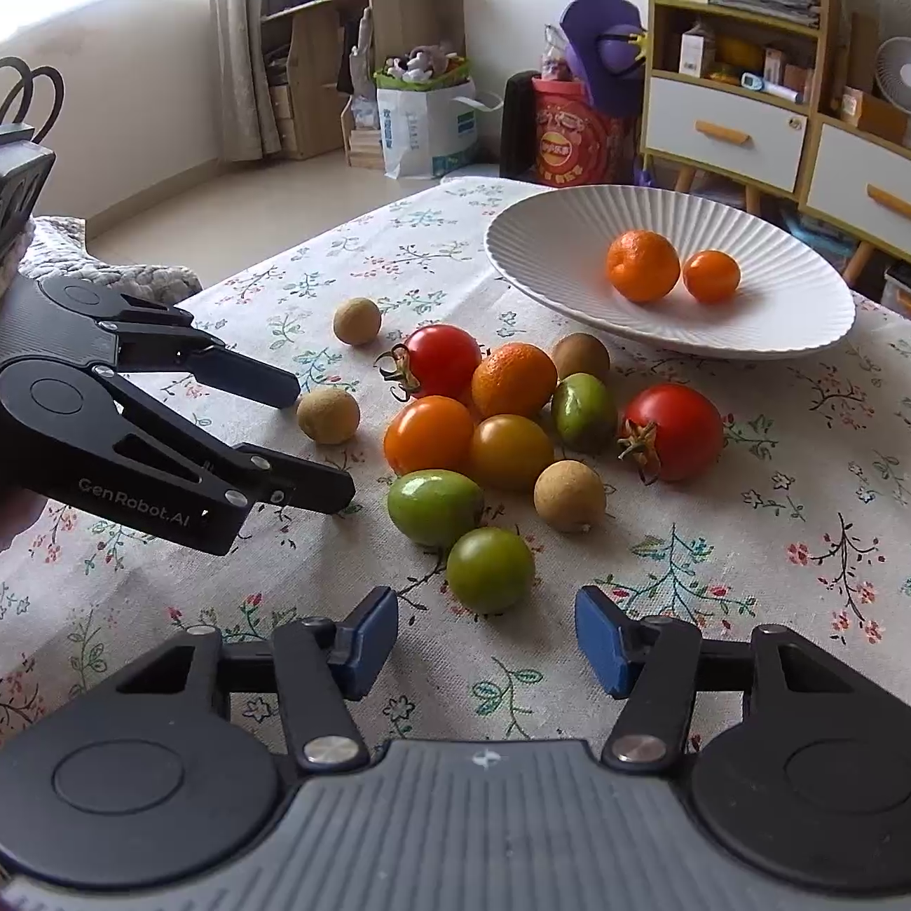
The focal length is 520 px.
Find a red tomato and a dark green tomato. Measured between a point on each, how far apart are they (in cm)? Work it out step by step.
Red tomato: at (673, 434), depth ≈ 17.8 cm
Dark green tomato: at (436, 504), depth ≈ 16.8 cm
Difference across the image ≈ 8.6 cm
Depth difference = 17.8 − 16.8 = 1.0 cm
Straight-line distance = √(difference across the image² + depth difference²) = √(8.6² + 1.0²) = 8.7 cm
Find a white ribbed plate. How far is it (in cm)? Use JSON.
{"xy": [790, 308], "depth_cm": 24.1}
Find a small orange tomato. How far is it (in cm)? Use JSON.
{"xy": [712, 276], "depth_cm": 25.9}
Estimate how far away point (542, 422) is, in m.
0.22
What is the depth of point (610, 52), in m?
0.89
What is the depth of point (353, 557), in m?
0.18
